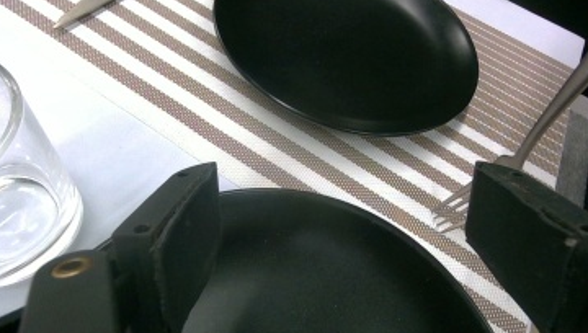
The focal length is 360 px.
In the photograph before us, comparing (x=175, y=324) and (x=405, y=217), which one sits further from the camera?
(x=405, y=217)

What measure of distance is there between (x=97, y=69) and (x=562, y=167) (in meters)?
1.477

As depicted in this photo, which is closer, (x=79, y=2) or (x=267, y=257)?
(x=267, y=257)

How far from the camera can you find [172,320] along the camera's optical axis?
71 mm

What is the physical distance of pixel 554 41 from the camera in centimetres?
36.1

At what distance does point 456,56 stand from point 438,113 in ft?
0.247

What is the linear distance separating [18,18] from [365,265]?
28.4 centimetres

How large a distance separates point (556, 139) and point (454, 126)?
9.4cm

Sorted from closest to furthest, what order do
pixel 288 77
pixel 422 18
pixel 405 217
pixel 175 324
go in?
1. pixel 175 324
2. pixel 405 217
3. pixel 288 77
4. pixel 422 18

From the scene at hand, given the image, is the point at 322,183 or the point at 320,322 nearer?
the point at 320,322

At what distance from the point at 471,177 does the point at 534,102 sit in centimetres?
12.3

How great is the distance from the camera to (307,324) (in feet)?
0.546

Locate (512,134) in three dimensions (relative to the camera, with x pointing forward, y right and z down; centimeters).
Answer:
(28.0, 17.8, -2.6)

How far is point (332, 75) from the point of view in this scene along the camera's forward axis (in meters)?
0.268

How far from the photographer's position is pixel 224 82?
25.5 centimetres

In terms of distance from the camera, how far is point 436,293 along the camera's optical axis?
0.557ft

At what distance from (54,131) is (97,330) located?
204 millimetres

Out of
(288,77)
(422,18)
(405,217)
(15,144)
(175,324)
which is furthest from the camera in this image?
(422,18)

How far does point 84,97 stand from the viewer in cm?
22.9

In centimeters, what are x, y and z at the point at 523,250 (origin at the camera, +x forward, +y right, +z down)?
(7.2, 4.8, 1.8)

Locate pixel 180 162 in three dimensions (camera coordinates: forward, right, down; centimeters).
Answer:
(21.8, -6.8, -0.3)

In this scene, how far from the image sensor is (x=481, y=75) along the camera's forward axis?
31.1 cm

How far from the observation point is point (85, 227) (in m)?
0.189
